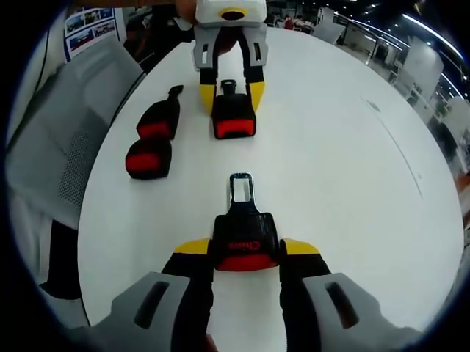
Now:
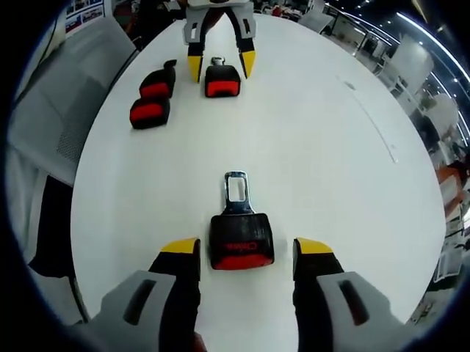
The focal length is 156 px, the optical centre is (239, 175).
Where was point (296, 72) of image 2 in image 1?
[318, 95]
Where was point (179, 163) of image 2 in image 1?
[183, 231]
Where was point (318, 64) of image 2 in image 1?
[339, 82]
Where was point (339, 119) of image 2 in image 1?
[369, 154]
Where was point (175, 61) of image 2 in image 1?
[181, 87]
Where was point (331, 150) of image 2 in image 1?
[361, 200]
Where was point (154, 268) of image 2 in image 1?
on the gripper
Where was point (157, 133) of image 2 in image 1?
[158, 186]
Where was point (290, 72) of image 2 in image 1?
[312, 97]
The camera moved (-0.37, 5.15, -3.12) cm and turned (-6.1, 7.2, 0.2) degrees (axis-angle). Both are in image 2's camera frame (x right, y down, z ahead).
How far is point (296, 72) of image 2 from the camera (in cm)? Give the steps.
In image 1: (318, 95)
Lens distortion: too large to triangulate
Estimated depth: about 30.4 cm
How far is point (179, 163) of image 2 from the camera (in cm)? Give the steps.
In image 1: (183, 231)
Lens distortion: too large to triangulate
Estimated depth: about 16.2 cm
